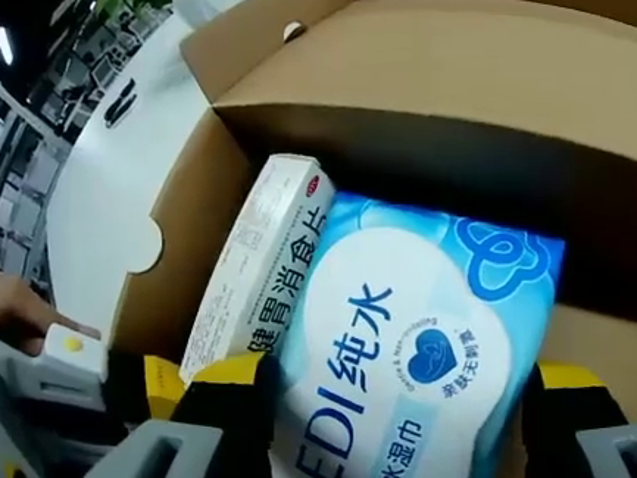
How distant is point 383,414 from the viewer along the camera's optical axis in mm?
81

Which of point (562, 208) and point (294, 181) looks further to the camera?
point (294, 181)

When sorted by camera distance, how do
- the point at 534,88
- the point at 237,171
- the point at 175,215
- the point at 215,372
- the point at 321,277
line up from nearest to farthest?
1. the point at 534,88
2. the point at 215,372
3. the point at 321,277
4. the point at 175,215
5. the point at 237,171

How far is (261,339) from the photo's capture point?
12.2cm

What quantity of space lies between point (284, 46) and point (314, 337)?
15.7 cm

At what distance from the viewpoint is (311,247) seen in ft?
0.424

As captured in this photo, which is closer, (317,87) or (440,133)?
(440,133)

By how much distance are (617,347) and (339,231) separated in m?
0.143

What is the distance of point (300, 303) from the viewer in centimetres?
11.9

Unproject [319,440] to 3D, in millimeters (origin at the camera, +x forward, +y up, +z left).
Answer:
(87, -67, 3)

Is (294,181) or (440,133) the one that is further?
(294,181)

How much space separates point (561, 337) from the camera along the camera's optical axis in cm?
10.5

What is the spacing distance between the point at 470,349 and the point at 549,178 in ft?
0.182

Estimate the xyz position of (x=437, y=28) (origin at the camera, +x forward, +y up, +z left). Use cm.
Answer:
(11.3, 9.9, -5.1)

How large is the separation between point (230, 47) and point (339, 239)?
11.5cm

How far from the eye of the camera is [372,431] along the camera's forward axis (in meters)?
0.080

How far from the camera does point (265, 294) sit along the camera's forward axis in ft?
0.395

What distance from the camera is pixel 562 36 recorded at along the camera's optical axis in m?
0.084

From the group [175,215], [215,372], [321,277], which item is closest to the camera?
[215,372]

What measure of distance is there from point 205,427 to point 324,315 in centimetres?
5.5

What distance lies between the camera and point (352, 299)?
10.0 cm

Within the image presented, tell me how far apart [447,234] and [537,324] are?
0.142ft

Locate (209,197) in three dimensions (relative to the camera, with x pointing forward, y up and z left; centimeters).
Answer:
(14.7, 2.0, 5.5)
